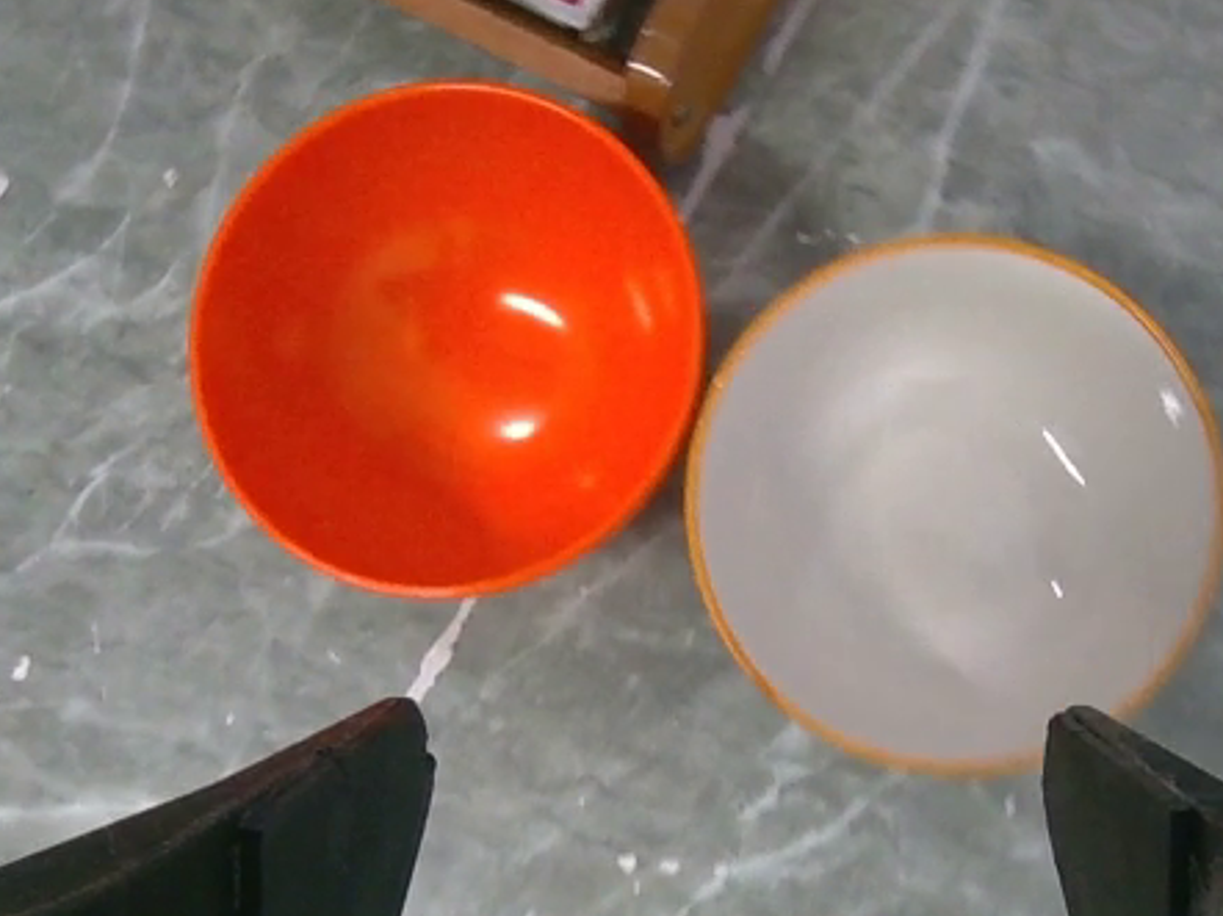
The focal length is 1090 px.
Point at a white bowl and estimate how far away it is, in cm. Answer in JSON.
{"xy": [961, 480], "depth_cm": 25.6}
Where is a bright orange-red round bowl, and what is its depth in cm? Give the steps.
Position in the image: (452, 314)
Edges: (192, 340), (704, 340)
Size in pixels = 704 − 192 = 512 px
Physical size ≈ 11.3 cm
Depth = focal length × physical size ÷ size in pixels = 1090 × 11.3 ÷ 512 = 24.1 cm
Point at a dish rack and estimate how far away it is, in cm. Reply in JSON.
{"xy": [690, 9], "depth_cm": 24.9}
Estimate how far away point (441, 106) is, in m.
0.237
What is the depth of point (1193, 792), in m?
0.107
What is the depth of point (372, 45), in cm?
29.5
